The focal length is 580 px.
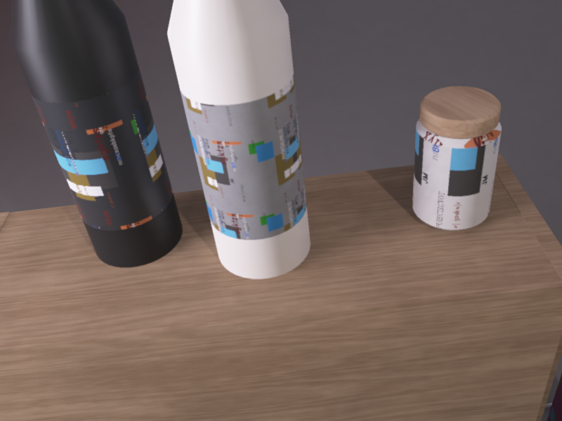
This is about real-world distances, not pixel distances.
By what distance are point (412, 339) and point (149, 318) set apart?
0.642 feet

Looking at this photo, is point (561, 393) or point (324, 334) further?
point (561, 393)

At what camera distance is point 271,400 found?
1.552ft

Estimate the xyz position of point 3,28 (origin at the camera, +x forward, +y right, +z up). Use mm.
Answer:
(2480, -1185, 780)

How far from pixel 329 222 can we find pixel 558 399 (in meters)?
0.444

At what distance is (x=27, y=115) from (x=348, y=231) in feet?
5.217

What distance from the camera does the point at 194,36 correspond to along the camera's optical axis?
334 mm

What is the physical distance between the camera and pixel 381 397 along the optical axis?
47.9 cm

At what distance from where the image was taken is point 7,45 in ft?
7.557

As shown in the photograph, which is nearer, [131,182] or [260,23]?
[260,23]

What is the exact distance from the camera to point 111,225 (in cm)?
44.5

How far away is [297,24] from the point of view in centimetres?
216.0

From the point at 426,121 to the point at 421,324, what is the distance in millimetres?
148

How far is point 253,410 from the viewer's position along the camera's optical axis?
1.577 ft

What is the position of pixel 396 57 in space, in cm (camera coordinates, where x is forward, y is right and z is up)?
(184.4, 36.8, 48.8)

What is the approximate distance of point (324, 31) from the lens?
6.818ft

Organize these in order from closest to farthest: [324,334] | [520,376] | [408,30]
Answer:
1. [324,334]
2. [520,376]
3. [408,30]

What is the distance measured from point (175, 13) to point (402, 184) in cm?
26.5

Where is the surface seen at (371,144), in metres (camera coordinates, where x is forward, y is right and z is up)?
(1.455, 0.228, 0.165)

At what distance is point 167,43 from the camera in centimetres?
214.6

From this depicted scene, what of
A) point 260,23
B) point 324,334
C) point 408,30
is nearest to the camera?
point 260,23

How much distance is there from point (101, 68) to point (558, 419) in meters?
0.667
